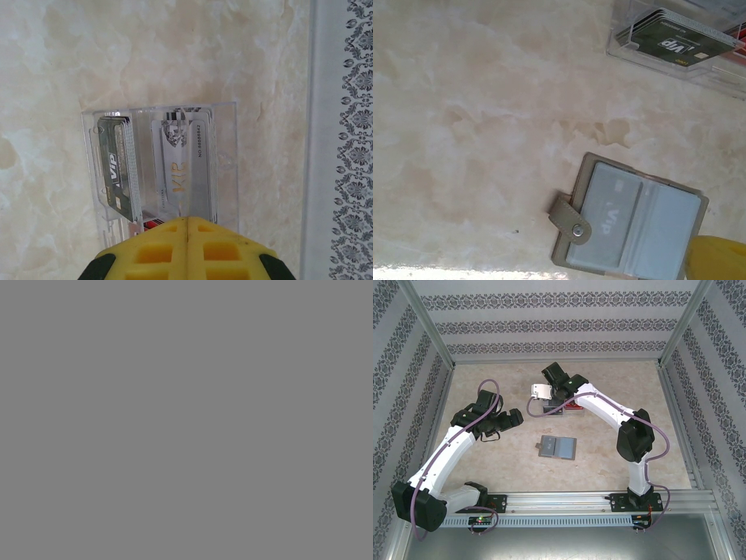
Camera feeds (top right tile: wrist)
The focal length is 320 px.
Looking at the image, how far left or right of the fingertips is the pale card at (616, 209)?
Right: 8.3 centimetres.
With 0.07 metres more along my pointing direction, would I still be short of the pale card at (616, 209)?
Yes.
